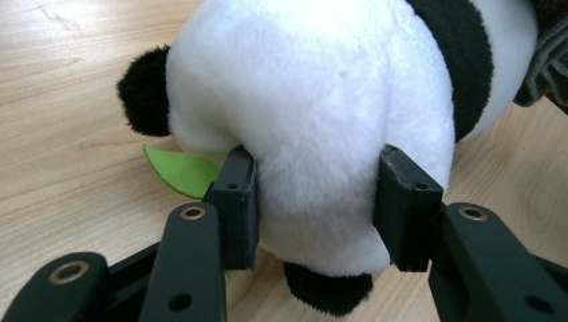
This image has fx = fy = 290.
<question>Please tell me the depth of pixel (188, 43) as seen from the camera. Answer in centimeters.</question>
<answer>9.3 centimeters</answer>
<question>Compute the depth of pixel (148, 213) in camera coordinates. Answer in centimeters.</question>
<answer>14.1 centimeters</answer>
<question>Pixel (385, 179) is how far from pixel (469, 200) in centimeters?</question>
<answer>19.4 centimeters</answer>
